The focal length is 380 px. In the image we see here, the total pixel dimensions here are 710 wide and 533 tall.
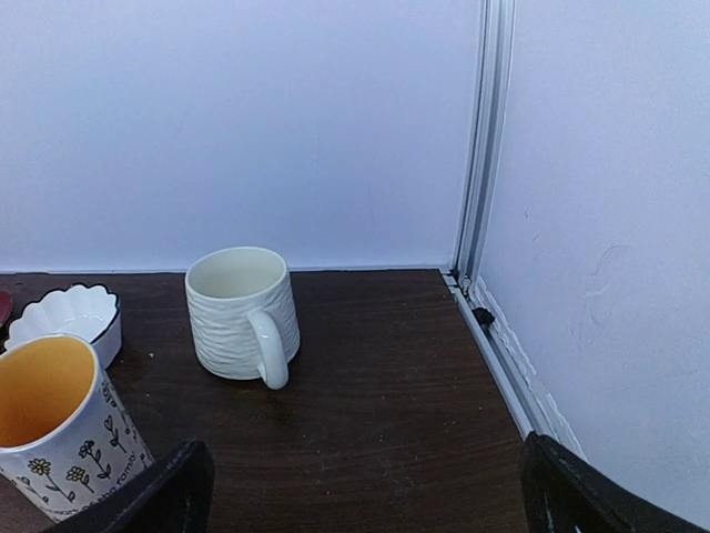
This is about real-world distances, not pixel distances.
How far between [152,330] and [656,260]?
1.513 ft

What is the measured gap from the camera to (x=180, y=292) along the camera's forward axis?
0.425 meters

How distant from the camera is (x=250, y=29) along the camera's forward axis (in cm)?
36.8

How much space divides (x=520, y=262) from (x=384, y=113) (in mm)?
239

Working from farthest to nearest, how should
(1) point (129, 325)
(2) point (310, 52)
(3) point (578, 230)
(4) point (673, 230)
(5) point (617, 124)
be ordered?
1. (2) point (310, 52)
2. (1) point (129, 325)
3. (3) point (578, 230)
4. (5) point (617, 124)
5. (4) point (673, 230)

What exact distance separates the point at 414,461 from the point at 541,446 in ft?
0.620

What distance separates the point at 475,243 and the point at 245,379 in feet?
1.149

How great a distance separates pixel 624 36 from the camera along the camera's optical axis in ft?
0.668

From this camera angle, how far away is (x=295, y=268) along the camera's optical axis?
509 millimetres

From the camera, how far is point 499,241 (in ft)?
1.496

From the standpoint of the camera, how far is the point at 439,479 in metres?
0.233

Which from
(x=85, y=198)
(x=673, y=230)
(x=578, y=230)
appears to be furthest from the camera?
(x=85, y=198)

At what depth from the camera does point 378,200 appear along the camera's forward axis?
48.4 cm

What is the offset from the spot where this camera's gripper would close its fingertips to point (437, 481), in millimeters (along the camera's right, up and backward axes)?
(53, -99, -140)

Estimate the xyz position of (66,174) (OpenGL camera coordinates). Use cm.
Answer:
(-41.8, 12.6, -41.1)

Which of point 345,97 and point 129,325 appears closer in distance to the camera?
point 129,325

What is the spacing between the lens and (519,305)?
1.329 feet

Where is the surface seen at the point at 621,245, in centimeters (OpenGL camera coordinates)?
(20.1, 1.4, -24.1)

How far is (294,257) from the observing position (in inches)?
19.97

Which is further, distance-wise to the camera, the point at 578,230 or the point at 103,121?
the point at 103,121

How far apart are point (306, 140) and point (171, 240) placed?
232mm

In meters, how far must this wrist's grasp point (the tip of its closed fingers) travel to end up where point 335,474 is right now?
0.172

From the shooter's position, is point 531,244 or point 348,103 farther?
point 348,103

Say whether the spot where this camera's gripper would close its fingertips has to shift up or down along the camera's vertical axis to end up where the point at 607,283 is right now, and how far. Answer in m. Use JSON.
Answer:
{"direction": "up", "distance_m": 0.039}

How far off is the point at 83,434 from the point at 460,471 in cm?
23.9

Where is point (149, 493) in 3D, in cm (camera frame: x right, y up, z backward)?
(-4.7, -5.1, -6.4)

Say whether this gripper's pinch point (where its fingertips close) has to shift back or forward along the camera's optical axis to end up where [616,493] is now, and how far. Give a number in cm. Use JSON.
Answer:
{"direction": "back", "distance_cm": 3.7}
